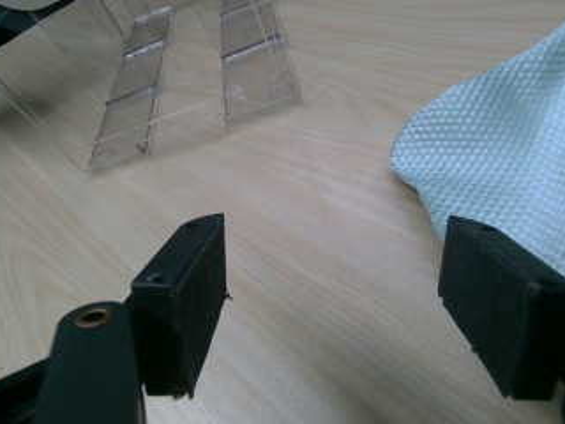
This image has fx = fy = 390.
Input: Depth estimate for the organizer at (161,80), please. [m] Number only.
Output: 0.309
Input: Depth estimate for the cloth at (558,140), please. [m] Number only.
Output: 0.145
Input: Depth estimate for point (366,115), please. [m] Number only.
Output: 0.206
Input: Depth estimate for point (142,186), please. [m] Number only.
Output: 0.228
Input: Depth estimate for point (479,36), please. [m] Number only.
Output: 0.221
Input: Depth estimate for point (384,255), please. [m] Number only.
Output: 0.151
